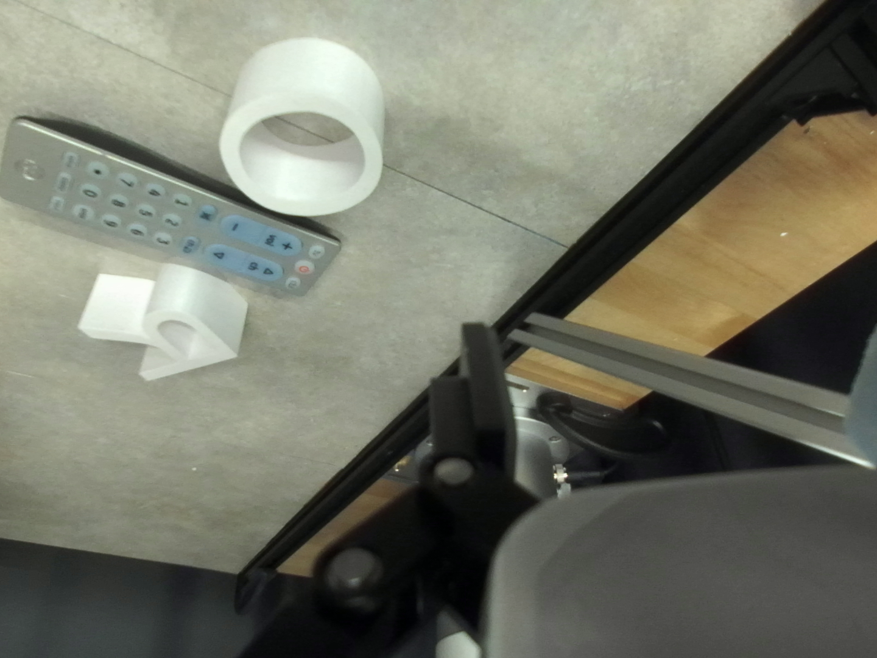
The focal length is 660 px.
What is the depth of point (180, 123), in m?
0.302
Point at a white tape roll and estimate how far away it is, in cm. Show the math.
Position in the image: (302, 76)
Opposite edges: (298, 214), (305, 38)
Span in the image = √((305 − 298)² + (214 − 38)²) = 176 px
True span ≈ 7.2 cm
Distance from the camera = focal length × true span / span in the image = 660 × 7.2 / 176 = 27.0 cm
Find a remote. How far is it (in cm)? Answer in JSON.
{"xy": [79, 174], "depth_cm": 28.9}
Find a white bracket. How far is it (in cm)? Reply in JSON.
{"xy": [176, 311], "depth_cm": 34.5}
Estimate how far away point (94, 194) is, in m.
0.299
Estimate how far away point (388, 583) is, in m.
0.097
